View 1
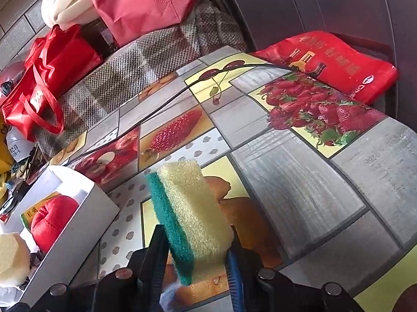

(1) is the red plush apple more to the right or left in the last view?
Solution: left
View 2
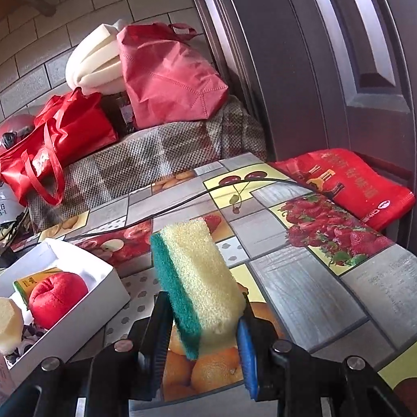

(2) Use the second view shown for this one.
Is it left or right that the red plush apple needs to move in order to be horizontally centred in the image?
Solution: right
